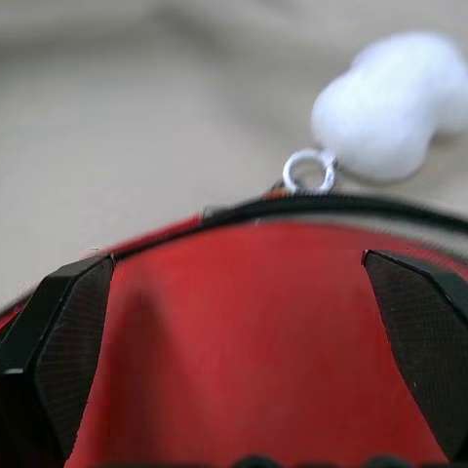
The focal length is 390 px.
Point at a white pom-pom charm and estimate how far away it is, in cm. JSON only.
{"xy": [410, 88], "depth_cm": 14.4}
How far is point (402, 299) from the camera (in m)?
0.085
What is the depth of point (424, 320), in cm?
7.7
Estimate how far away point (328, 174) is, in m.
0.158
